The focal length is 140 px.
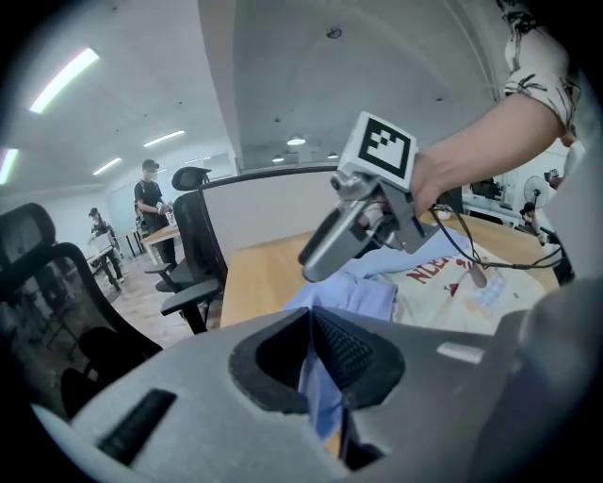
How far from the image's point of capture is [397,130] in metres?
0.110

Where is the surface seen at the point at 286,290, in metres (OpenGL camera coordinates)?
(-0.039, -0.104, -0.278)

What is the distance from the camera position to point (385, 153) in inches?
4.47

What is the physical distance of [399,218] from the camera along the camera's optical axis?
0.125 meters

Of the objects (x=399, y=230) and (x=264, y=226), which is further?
(x=264, y=226)

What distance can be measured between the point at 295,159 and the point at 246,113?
10.504ft

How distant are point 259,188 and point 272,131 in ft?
17.679

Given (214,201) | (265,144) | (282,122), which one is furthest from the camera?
(265,144)

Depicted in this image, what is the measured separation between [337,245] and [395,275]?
0.196 m

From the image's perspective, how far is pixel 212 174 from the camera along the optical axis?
3.802m

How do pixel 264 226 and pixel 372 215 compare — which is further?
pixel 264 226

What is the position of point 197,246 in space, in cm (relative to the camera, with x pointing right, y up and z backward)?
(-68.0, -5.0, -76.3)

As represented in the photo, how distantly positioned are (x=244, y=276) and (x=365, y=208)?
31.8 cm

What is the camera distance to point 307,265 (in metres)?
0.148

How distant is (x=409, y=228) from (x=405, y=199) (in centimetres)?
4.2

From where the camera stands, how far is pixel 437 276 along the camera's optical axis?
0.230 m

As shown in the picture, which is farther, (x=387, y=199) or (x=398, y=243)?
(x=398, y=243)

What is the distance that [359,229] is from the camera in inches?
5.17

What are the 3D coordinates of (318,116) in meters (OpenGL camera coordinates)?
(0.405, 3.964, -3.779)

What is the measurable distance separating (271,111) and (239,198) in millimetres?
4487

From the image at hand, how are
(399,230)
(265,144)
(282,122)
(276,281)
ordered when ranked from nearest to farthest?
(399,230), (276,281), (282,122), (265,144)

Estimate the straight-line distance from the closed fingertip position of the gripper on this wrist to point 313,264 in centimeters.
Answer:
4.3

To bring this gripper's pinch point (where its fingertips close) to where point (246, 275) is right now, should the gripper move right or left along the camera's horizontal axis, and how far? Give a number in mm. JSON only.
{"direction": "left", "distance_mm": 159}

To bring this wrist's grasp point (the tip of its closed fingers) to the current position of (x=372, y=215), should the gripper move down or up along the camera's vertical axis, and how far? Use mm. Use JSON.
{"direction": "up", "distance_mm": 76}

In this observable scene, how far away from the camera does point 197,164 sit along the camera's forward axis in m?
3.466

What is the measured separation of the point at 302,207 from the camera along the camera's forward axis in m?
0.544

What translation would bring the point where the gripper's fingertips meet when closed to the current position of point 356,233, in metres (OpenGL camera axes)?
(0.040, 0.058, -0.022)
